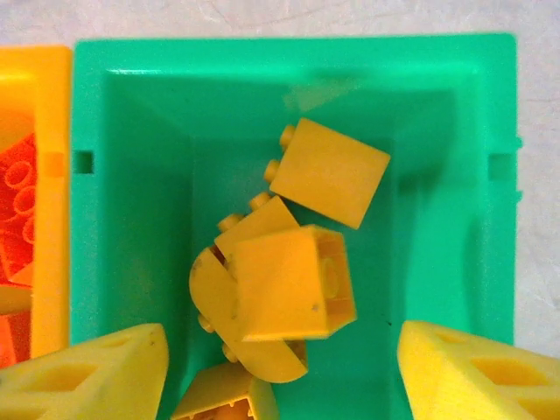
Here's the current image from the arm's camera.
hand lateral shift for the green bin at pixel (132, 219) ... Left by 4.8 cm
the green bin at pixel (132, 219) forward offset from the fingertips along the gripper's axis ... 3.0 cm
